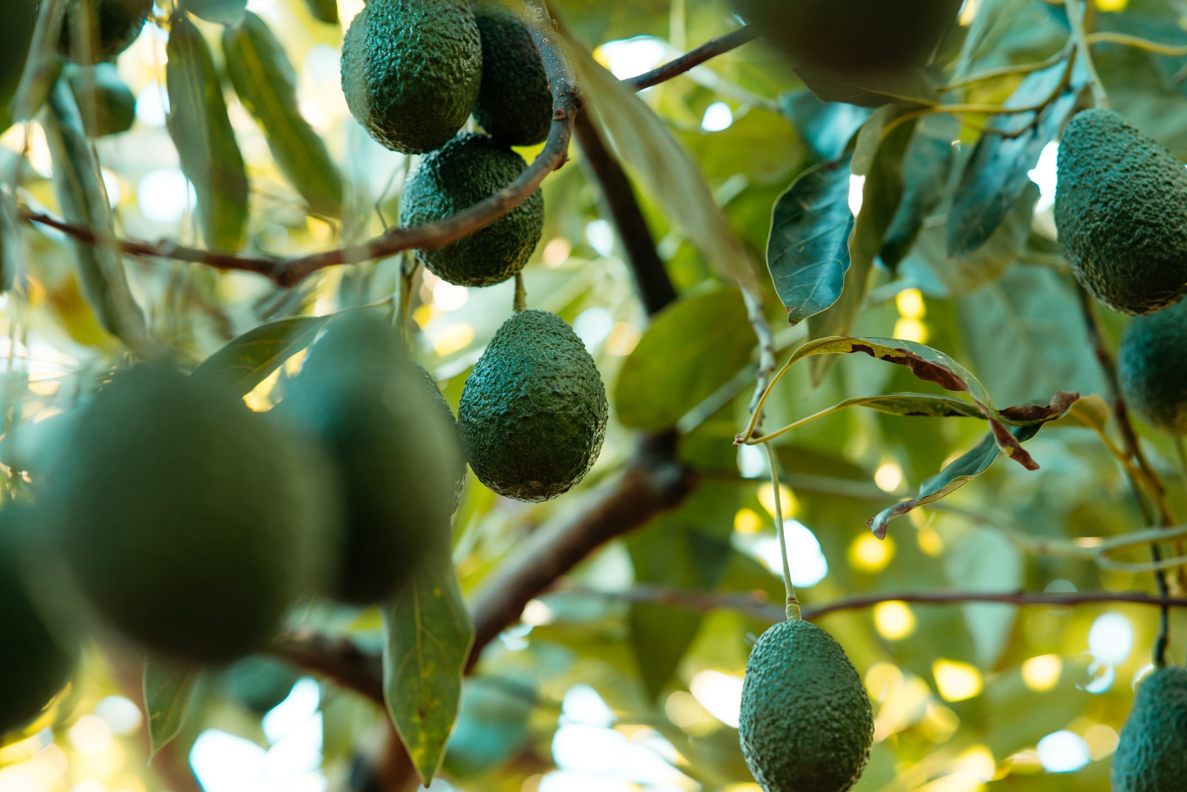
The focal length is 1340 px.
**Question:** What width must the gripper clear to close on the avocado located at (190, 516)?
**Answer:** 6.7cm.

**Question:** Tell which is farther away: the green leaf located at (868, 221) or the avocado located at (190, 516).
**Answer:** The green leaf.

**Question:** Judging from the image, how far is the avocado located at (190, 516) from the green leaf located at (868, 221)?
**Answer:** 40.5cm.

